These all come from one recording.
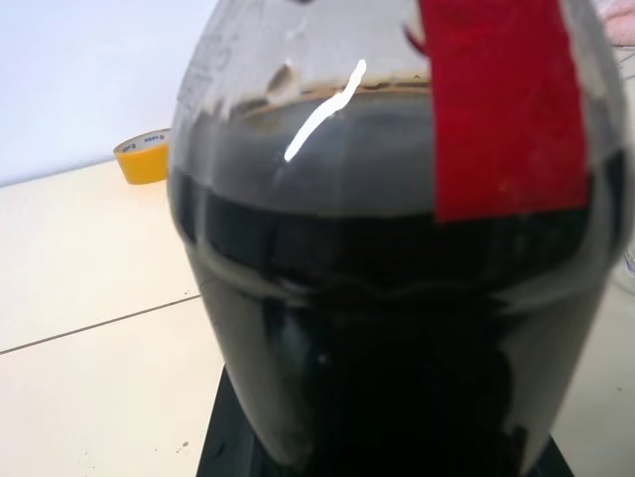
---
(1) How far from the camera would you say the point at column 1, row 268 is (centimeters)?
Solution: approximately 31 cm
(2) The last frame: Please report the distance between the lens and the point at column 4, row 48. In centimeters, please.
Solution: approximately 44 cm
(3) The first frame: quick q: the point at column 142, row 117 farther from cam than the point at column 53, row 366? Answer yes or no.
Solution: yes
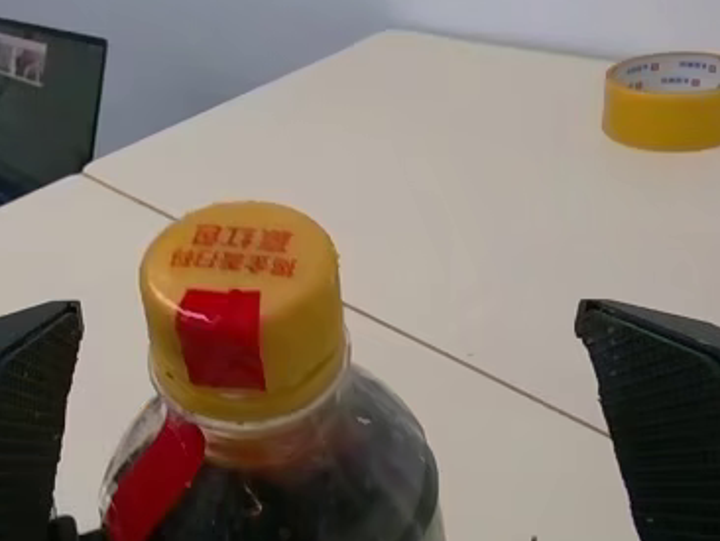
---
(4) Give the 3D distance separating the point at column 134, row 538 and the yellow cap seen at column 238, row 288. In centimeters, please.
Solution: approximately 5 cm
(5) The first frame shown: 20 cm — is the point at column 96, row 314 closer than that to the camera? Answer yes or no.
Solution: no
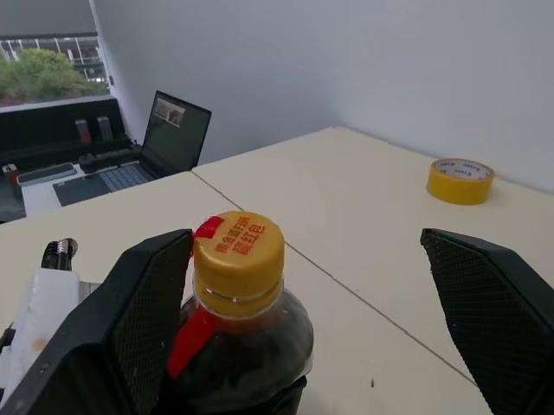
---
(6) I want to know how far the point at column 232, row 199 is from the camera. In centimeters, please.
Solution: approximately 49 cm
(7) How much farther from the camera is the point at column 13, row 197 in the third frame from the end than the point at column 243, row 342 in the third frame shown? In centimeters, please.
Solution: 35 cm
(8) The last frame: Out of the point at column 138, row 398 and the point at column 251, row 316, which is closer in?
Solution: the point at column 138, row 398
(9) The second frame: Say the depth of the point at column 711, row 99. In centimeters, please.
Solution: approximately 49 cm
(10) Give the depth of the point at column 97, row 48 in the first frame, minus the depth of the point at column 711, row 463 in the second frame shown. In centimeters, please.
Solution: 39 cm
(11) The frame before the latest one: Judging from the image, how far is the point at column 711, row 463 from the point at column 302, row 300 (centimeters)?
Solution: approximately 4 cm
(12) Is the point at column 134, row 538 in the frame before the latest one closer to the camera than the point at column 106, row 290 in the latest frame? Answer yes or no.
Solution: no
